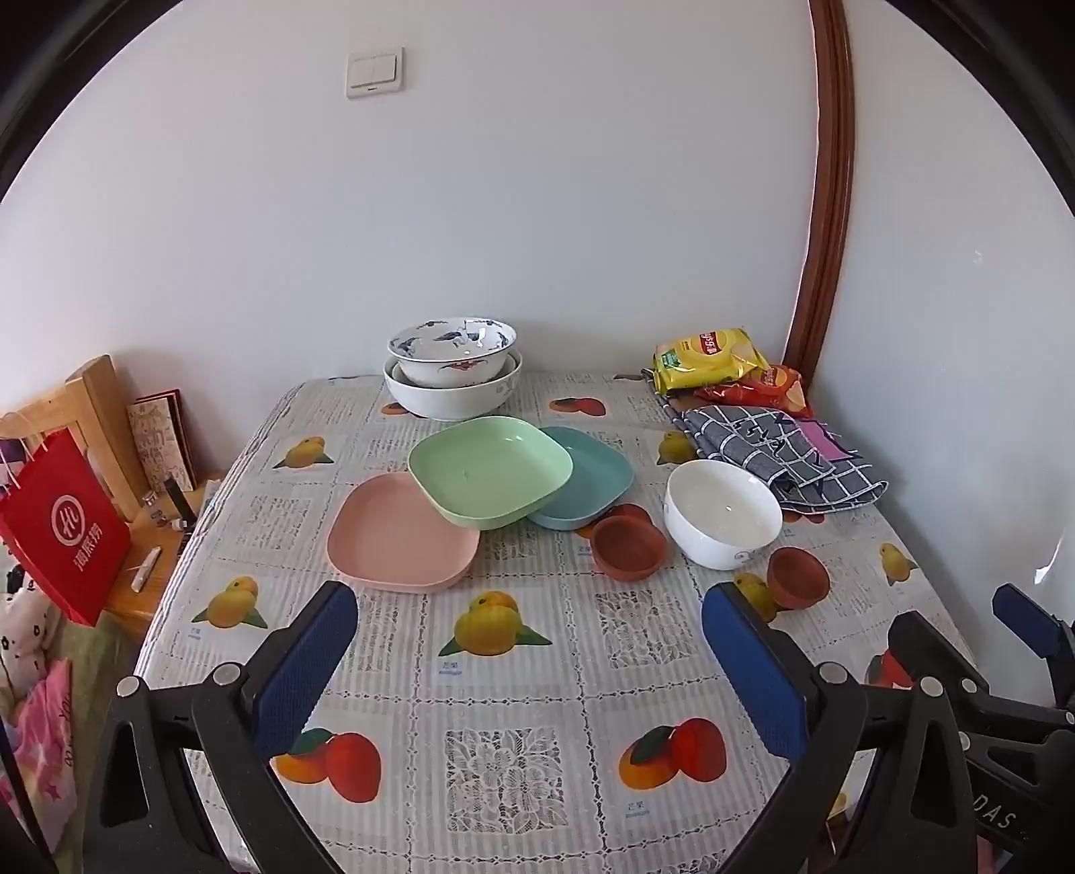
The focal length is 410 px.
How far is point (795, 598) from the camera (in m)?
0.303
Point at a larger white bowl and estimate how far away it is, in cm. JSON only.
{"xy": [442, 405], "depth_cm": 50.8}
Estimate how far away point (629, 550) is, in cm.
37.6
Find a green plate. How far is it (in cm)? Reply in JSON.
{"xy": [487, 471], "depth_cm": 42.3}
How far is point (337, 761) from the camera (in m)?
0.211
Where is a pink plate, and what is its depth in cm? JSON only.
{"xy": [390, 538], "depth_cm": 37.5}
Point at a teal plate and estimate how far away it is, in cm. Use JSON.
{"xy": [603, 474], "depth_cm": 46.9}
